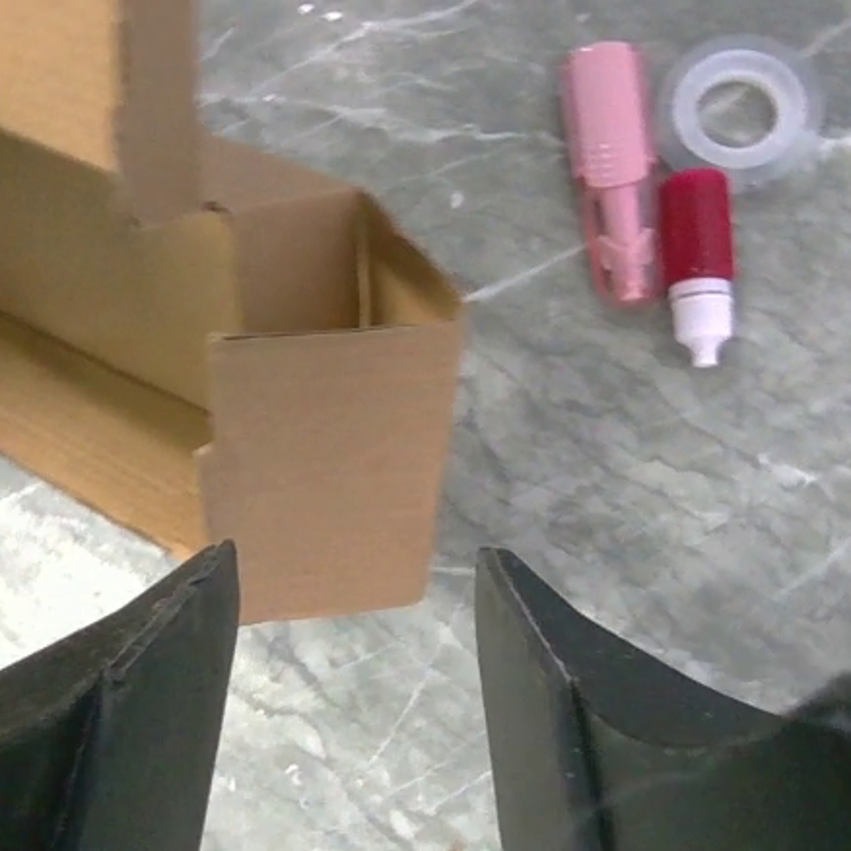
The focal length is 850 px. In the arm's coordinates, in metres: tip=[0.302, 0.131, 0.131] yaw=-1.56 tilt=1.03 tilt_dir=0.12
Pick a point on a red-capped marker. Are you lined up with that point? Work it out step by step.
Red-capped marker: pixel (694, 236)
Spot straight below the gripper: (400, 572)
Offset right in the image ≈ 0.079 m
Offset up in the image ≈ 0.101 m
Image right, in the arm's axes = (cos(yaw), sin(yaw)) = (cos(-1.56), sin(-1.56)) = (0.011, -1.000)
Image up, in the arm's axes = (-sin(yaw), cos(yaw)) = (1.000, 0.011)
Move = offset right × image right + offset up × image up = 0.079 × (0.011, -1.000) + 0.101 × (1.000, 0.011) = (0.102, -0.078) m
Goal = tip + move = (0.302, 0.131) + (0.102, -0.078) = (0.404, 0.053) m
Distance to move = √(0.102² + (-0.078)²) = 0.128 m
Lined up (within 0.02 m)? 0.128 ≥ 0.02, so no
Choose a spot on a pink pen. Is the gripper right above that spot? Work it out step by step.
Pink pen: pixel (611, 168)
Spot straight below the gripper: (400, 572)
Offset right in the image ≈ 0.055 m
Offset up in the image ≈ 0.126 m
Image right, in the arm's axes = (cos(yaw), sin(yaw)) = (cos(-1.56), sin(-1.56)) = (0.011, -1.000)
Image up, in the arm's axes = (-sin(yaw), cos(yaw)) = (1.000, 0.011)
Move = offset right × image right + offset up × image up = 0.055 × (0.011, -1.000) + 0.126 × (1.000, 0.011) = (0.127, -0.054) m
Goal = tip + move = (0.302, 0.131) + (0.127, -0.054) = (0.429, 0.077) m
Distance to move = √(0.127² + (-0.054)²) = 0.138 m
Lined up (within 0.02 m)? 0.138 ≥ 0.02, so no
